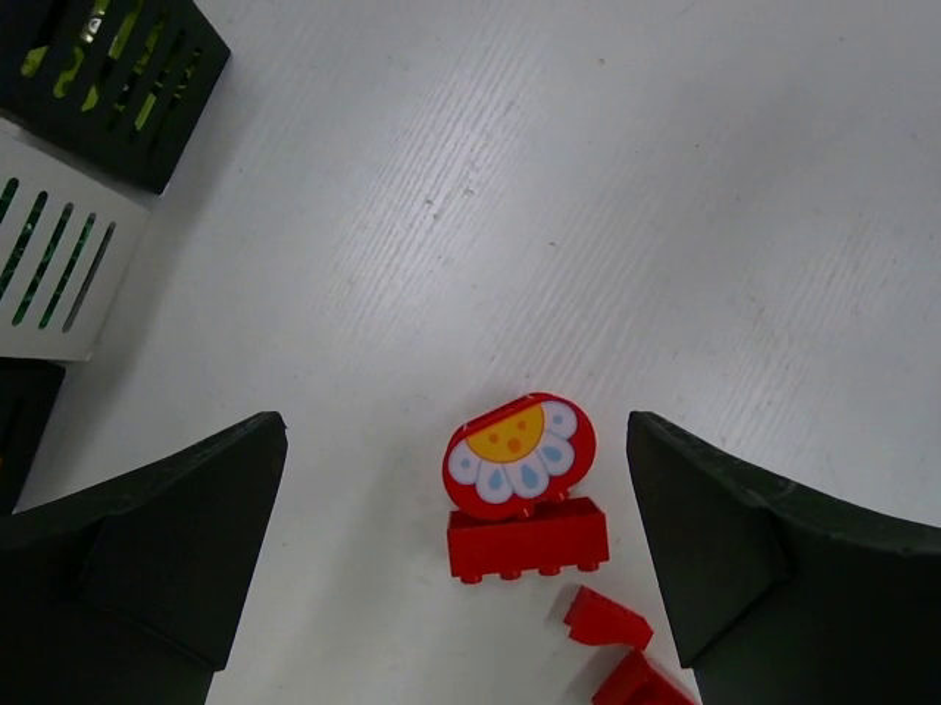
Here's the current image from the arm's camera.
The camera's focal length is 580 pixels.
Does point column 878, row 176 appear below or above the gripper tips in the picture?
In the picture, point column 878, row 176 is above the gripper tips.
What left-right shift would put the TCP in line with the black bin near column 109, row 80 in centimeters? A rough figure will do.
About 12 cm left, I think.
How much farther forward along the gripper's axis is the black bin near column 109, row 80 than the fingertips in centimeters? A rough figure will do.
12 cm ahead.
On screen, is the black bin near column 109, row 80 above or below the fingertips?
The black bin near column 109, row 80 appears above the fingertips in the camera image.
